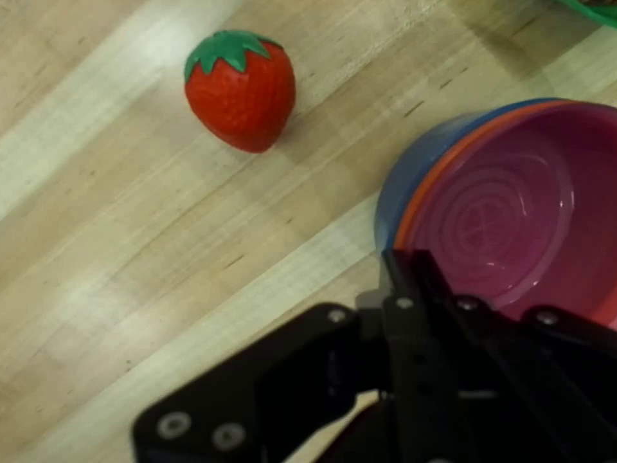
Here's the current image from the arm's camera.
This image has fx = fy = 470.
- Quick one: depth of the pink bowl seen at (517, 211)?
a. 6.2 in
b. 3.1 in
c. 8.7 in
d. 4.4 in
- c
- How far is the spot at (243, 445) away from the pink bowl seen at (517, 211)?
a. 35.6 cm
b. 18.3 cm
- b
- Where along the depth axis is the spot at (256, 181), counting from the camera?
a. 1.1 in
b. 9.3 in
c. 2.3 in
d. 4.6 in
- b
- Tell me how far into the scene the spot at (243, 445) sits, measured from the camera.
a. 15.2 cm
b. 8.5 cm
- b
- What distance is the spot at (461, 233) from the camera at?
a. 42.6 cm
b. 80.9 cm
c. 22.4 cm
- c
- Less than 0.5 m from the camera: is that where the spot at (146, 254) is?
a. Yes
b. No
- a
